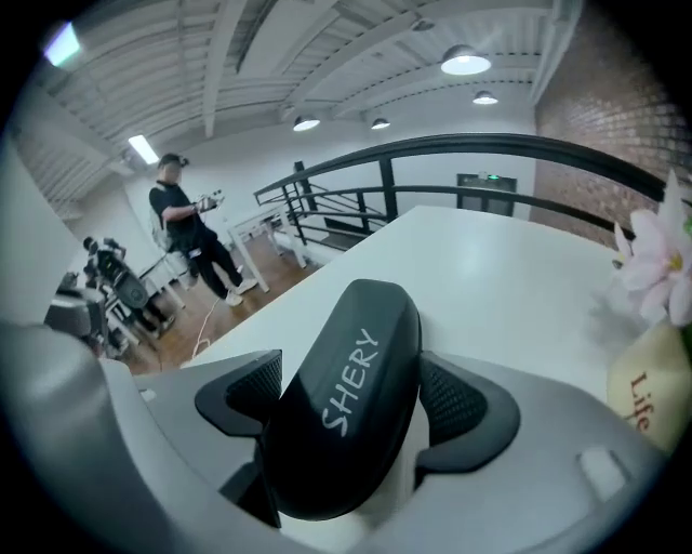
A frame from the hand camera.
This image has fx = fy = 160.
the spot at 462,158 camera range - 3.6 m
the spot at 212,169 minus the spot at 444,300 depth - 2.6 m
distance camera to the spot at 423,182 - 4.8 m
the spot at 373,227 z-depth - 5.2 m
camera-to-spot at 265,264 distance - 2.3 m
